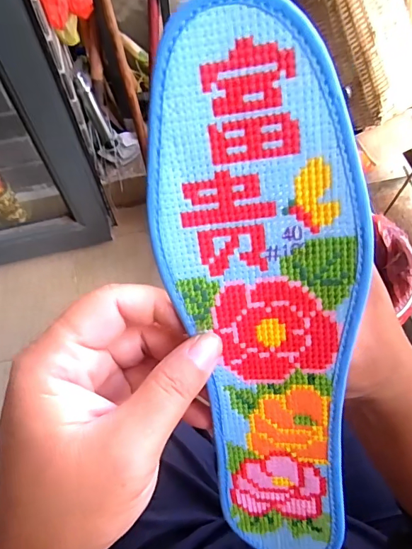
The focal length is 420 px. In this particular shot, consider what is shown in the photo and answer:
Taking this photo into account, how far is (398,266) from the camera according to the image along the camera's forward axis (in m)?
0.850

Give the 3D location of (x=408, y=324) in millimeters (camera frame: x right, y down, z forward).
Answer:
(473, 118, 944)

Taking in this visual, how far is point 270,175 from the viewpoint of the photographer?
0.151 metres

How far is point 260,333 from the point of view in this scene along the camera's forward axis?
17.1cm

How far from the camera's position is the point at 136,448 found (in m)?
0.140

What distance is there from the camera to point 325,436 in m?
0.174

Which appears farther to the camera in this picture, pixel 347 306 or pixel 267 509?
pixel 267 509

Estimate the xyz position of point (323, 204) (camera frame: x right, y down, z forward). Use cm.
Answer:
(4.2, -2.4, 15.0)

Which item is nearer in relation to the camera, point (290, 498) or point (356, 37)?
point (290, 498)

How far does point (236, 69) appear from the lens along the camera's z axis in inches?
5.64

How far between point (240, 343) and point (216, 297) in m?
0.023

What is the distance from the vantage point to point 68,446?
0.461ft

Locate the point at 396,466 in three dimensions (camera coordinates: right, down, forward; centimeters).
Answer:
(11.7, 11.8, 23.9)

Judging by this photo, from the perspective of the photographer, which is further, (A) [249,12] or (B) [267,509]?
(B) [267,509]

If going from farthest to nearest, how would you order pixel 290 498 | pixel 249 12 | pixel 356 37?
pixel 356 37 > pixel 290 498 > pixel 249 12

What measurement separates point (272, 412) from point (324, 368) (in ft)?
0.107

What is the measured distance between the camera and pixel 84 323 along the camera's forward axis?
0.531ft

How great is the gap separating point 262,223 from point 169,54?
6.3cm

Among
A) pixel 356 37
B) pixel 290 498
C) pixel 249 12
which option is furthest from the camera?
pixel 356 37

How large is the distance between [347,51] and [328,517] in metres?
0.934

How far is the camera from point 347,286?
0.155 meters

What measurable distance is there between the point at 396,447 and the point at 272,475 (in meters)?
0.087

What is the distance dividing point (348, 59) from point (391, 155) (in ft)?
1.114
